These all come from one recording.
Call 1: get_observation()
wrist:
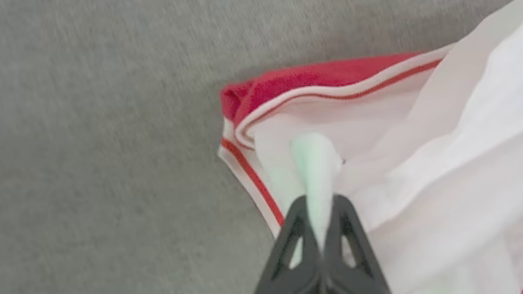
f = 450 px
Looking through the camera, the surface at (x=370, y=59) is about 23 cm away.
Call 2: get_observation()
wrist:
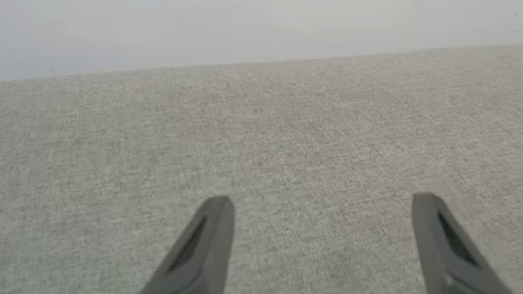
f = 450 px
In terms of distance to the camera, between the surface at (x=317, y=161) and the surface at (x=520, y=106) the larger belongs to the surface at (x=520, y=106).
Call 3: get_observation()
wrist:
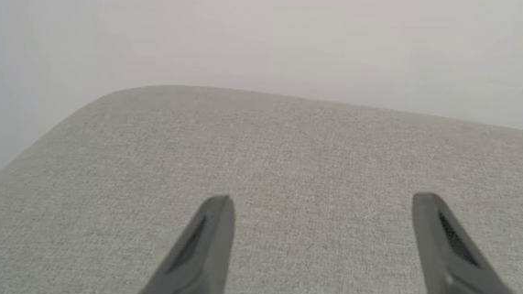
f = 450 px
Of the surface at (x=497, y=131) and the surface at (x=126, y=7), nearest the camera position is the surface at (x=497, y=131).
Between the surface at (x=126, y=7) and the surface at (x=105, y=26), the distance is 5 cm.
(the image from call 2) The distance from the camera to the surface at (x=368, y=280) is 14 cm.
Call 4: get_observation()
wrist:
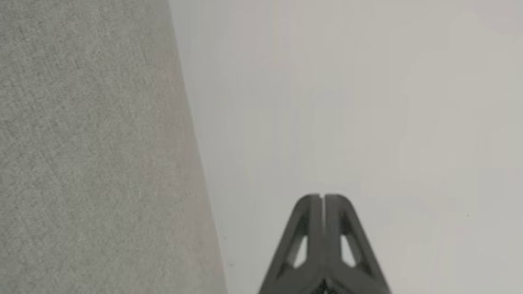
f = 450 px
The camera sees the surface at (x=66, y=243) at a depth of 23 cm.
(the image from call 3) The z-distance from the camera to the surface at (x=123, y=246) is 29 cm.
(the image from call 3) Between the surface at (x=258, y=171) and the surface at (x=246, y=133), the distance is 6 cm.
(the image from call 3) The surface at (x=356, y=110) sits 45 cm from the camera.
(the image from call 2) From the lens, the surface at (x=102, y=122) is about 22 cm away.
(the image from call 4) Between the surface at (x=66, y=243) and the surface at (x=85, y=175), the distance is 4 cm.
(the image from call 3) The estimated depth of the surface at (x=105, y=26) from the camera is 66 cm.
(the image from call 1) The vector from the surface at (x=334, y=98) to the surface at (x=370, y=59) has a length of 3 cm.
